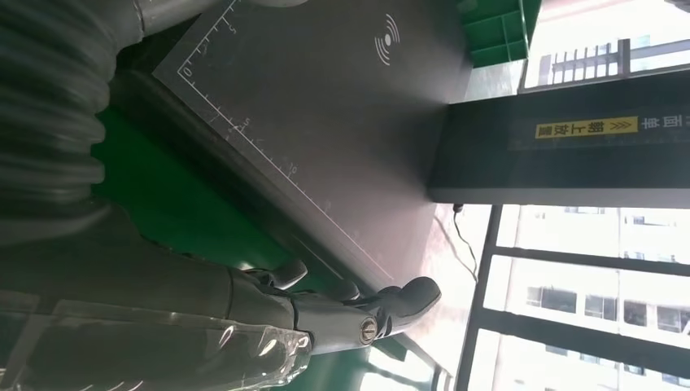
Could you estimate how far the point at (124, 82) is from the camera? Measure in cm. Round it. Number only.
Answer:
19
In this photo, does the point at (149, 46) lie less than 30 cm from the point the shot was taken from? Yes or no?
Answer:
yes
